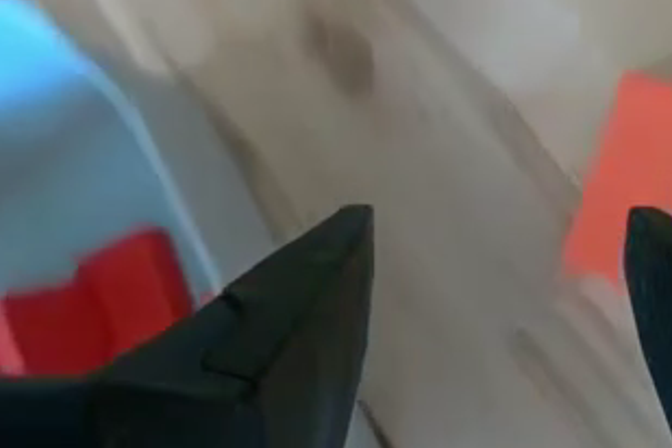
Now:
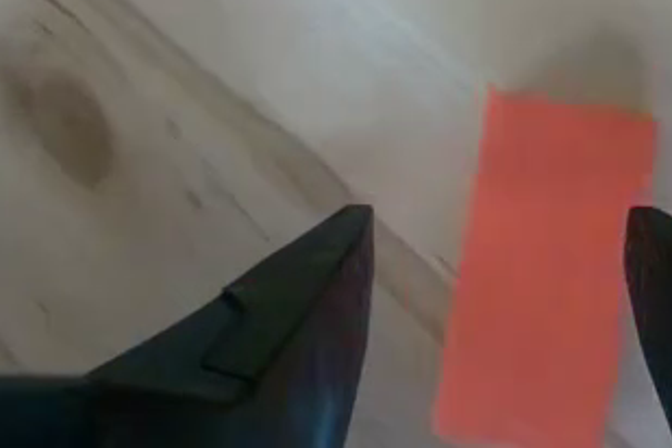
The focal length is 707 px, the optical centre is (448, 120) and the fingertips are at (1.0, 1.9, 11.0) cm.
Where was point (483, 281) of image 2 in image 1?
[602, 193]
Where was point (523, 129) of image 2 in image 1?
[639, 100]
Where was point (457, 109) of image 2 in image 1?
[598, 78]
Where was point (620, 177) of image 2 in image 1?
out of view
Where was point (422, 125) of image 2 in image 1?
[575, 85]
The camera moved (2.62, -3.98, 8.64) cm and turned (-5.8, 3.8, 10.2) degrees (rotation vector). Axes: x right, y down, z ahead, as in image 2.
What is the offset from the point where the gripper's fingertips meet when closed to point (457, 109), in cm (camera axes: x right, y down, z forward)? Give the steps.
In image 1: (598, 78)
Lens distortion: small
With the camera's turn undone = (598, 78) rotated by (5.8, -3.8, -10.2) degrees = (535, -15)
Parallax in y = -15 - 109 = -124 px
Pixels from centre = -15 - 120 = -135 px
Depth = (focal length * move down - pixels from centre * move ahead) / parallax = (707 * (-3.98) - (-135) * 8.64) / (-124) = (-2813.86 - (-1166.4)) / (-124) = -1647.46 / (-124) = 13.3 cm
Right of the camera = (x - centre x) * depth / focal length = (457 - 448) * 13.3 / 707 = 0.2 cm
Down from the camera = (y - centre y) * depth / focal length = (109 - 120) * 13.3 / 707 = -0.2 cm
Offset = (right, down, depth) - fingertips = (0.2, -0.2, 13.3) - (1.0, 1.9, 11.0) = (-0.8, -2.1, 2.3) cm
If I closed now, would that point be between the fingertips? no
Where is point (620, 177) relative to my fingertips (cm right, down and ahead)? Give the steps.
In image 1: out of view, so can't triangulate
Depth by eye ≈ 11.9 cm
Right of the camera = (x - centre x) * depth / focal length = (620 - 448) * 11.9 / 707 = 2.9 cm
Down from the camera = (y - centre y) * depth / focal length = (177 - 120) * 11.9 / 707 = 1.0 cm
Offset = (right, down, depth) - fingertips = (2.9, 1.0, 11.9) - (1.0, 1.9, 11.0) = (1.9, -0.9, 0.9) cm
If I closed now, would that point be between the fingertips? maybe
